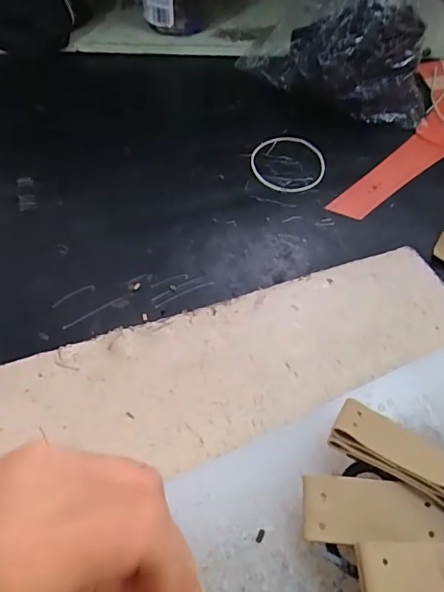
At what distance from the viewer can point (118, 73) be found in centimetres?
59.4

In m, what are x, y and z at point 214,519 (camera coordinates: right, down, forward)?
(-0.003, 0.099, 0.208)

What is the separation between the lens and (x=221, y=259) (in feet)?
1.195

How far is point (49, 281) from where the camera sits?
1.129 feet

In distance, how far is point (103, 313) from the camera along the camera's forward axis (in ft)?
1.078

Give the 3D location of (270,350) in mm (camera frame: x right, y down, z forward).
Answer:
(30, 33, 285)

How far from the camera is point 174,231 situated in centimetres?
38.2

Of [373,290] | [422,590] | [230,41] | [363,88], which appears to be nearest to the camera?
[422,590]

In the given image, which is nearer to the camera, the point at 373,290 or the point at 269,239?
the point at 373,290

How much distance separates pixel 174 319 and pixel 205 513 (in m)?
0.123

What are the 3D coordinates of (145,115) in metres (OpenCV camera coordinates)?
(-0.106, -0.249, 0.649)

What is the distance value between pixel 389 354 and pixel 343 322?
33mm

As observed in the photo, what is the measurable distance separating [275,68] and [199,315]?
32.2cm

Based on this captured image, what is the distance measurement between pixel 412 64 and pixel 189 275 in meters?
0.309

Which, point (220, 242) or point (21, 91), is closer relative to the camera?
point (220, 242)

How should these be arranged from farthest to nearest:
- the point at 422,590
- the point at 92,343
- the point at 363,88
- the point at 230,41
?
the point at 230,41 > the point at 363,88 > the point at 92,343 > the point at 422,590

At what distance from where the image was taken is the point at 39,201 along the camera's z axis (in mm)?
396

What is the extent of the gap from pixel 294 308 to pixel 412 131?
0.929 ft

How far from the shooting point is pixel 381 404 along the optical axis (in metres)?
0.244

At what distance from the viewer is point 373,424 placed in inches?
8.77

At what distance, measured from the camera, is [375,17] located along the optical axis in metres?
0.423

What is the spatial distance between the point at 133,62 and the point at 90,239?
0.313m

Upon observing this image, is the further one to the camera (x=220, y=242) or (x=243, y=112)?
(x=243, y=112)
